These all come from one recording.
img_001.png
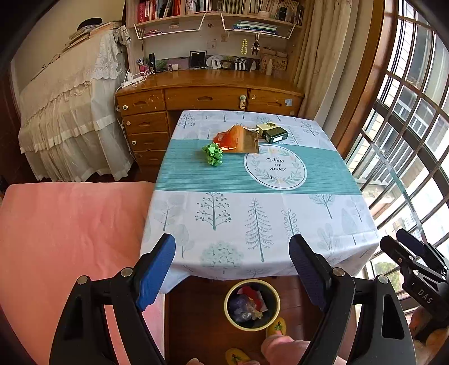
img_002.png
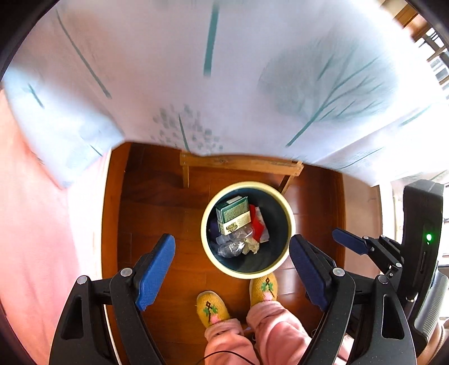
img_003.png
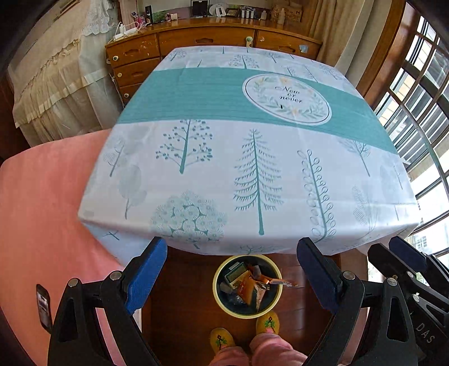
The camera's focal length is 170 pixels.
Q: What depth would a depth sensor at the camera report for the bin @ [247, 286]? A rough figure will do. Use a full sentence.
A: The estimated depth of the bin @ [247, 286] from the camera is 545 mm.
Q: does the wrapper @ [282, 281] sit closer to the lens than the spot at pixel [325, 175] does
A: No.
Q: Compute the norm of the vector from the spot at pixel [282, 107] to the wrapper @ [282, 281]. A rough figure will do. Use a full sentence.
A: The distance of the spot at pixel [282, 107] from the wrapper @ [282, 281] is about 528 mm.
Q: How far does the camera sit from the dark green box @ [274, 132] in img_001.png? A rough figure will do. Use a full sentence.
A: The distance from the camera to the dark green box @ [274, 132] in img_001.png comes out to 590 mm.
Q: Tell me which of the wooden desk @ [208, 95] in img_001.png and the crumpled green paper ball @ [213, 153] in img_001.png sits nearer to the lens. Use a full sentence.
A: Between the wooden desk @ [208, 95] in img_001.png and the crumpled green paper ball @ [213, 153] in img_001.png, the one that comes first in depth is the crumpled green paper ball.
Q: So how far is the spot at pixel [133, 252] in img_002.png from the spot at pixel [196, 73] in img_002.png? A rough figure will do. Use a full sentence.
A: distance from the spot at pixel [133, 252] in img_002.png to the spot at pixel [196, 73] in img_002.png is roughly 702 mm
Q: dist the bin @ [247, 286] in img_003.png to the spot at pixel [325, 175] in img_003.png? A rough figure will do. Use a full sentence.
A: Between the bin @ [247, 286] in img_003.png and the spot at pixel [325, 175] in img_003.png, the distance is 506 mm.
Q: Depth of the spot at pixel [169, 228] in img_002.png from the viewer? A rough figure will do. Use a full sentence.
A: The photo places the spot at pixel [169, 228] in img_002.png at a depth of 643 mm.
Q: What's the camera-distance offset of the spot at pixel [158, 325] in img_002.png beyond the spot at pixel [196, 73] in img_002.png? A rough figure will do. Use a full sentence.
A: Behind the spot at pixel [196, 73] in img_002.png, at a greater camera distance, sits the spot at pixel [158, 325] in img_002.png, by 458 mm.
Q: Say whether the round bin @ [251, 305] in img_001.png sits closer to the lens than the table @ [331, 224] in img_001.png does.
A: No.
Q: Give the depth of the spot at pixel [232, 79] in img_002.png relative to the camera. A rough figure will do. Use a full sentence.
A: Looking through the camera, the spot at pixel [232, 79] in img_002.png is about 86 mm away.
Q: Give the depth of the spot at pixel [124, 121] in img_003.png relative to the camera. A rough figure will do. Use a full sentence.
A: Looking through the camera, the spot at pixel [124, 121] in img_003.png is about 288 mm away.
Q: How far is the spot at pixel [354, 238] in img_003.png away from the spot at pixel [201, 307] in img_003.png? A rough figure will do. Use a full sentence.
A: The direct distance between the spot at pixel [354, 238] in img_003.png and the spot at pixel [201, 307] in img_003.png works out to 781 mm.
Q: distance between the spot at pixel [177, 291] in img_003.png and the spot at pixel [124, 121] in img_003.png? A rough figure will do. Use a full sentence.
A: The straight-line distance between the spot at pixel [177, 291] in img_003.png and the spot at pixel [124, 121] in img_003.png is 788 mm.
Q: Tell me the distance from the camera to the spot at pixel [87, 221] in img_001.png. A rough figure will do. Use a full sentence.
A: The distance from the camera to the spot at pixel [87, 221] in img_001.png comes out to 485 mm.
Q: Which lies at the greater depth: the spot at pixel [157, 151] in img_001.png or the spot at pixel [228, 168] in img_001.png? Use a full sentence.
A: Comparing the spot at pixel [157, 151] in img_001.png with the spot at pixel [228, 168] in img_001.png, the object at greater depth is the spot at pixel [157, 151] in img_001.png.
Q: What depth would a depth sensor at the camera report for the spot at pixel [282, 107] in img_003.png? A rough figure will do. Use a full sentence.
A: The spot at pixel [282, 107] in img_003.png is at a depth of 304 mm.
